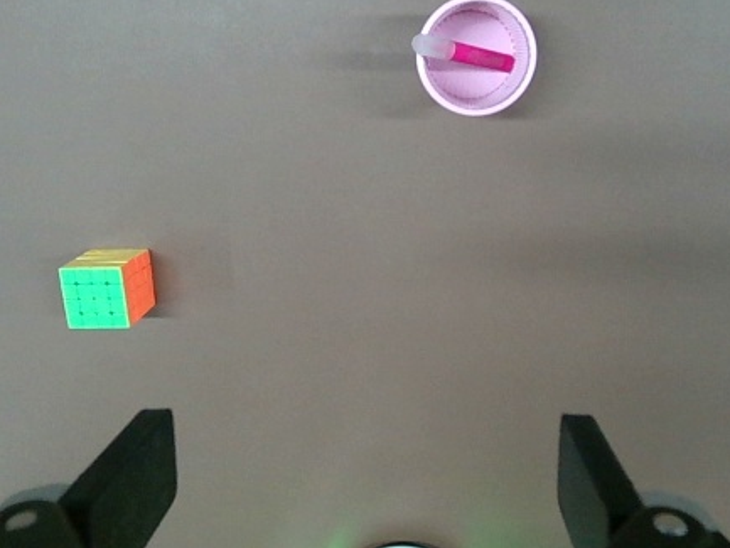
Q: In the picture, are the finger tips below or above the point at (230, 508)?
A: above
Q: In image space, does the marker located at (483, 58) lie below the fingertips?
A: no
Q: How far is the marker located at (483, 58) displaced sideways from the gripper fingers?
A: 7.1 cm right
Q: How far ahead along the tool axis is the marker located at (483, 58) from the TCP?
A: about 38.2 cm
